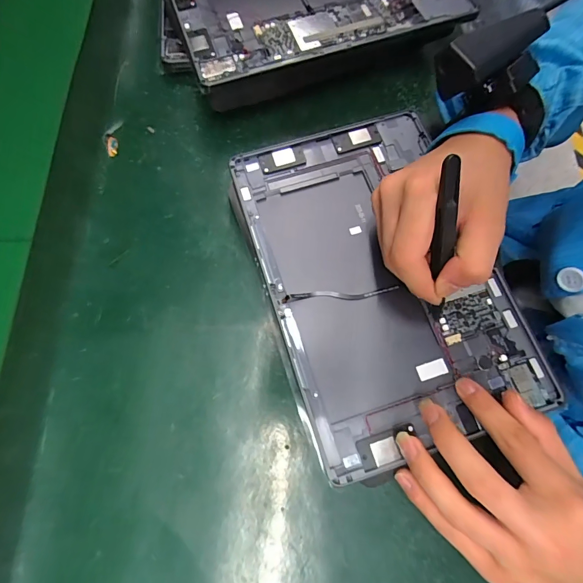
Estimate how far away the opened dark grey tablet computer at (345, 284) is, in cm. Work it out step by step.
Opposite edges: (300, 137), (435, 453)
Real size ~ 25.8 cm
Size in pixels = sqrt((435 - 300)**2 + (453 - 137)**2) = 344 px
Focal length ~ 370 px
Depth = focal length * real size / size in pixels = 370 * 25.8 / 344 = 27.8 cm
